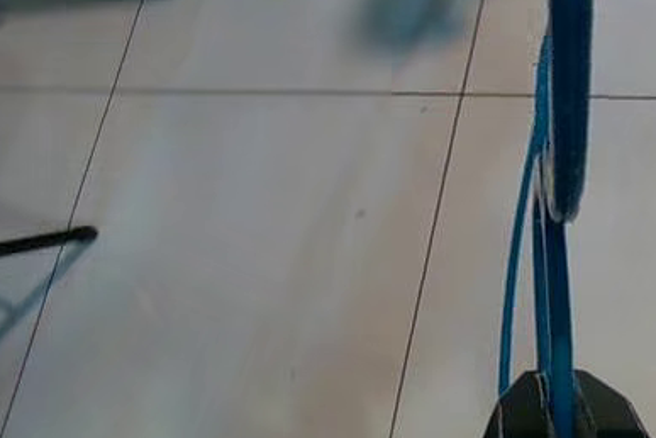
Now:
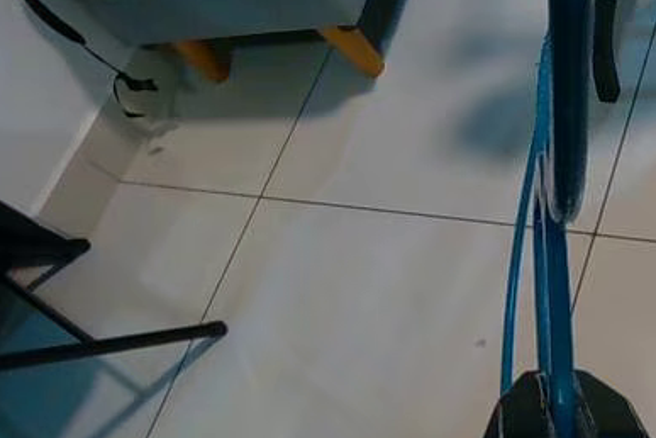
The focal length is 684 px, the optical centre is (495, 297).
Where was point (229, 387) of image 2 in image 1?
[108, 292]
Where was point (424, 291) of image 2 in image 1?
[299, 170]
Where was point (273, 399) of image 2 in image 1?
[157, 297]
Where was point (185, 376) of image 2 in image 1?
[59, 287]
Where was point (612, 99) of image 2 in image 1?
out of view
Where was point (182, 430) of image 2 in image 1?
[64, 341]
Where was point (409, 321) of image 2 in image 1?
[287, 202]
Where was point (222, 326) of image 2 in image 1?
[92, 231]
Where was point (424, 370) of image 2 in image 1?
[307, 249]
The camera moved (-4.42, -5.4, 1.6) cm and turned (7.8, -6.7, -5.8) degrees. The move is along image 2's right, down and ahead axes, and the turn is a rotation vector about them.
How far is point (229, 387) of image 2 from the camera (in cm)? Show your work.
Same point in image 1: (108, 292)
Lens distortion: small
Without the rotation = (108, 292) rotated by (-7.8, 6.7, 5.8) degrees = (204, 350)
Parallax in y = 350 − 387 = -37 px
Pixels from centre = 350 − 297 = 53 px
Depth = (focal length × move down − pixels from centre × move ahead) / parallax = (684 × (-5.4) − 53 × 1.6) / (-37) = (-3693.6 − 84.8) / (-37) = -3778.4 / (-37) = 102.1 cm
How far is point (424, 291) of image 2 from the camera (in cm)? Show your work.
Same point in image 1: (299, 170)
Lens distortion: small
Without the rotation = (299, 170) rotated by (-7.8, 6.7, 5.8) degrees = (394, 252)
Parallax in y = 252 − 291 = -39 px
Pixels from centre = 252 − 297 = -45 px
Depth = (focal length × move down − pixels from centre × move ahead) / parallax = (684 × (-5.4) − (-45) × 1.6) / (-39) = (-3693.6 − (-72)) / (-39) = -3621.6 / (-39) = 92.9 cm
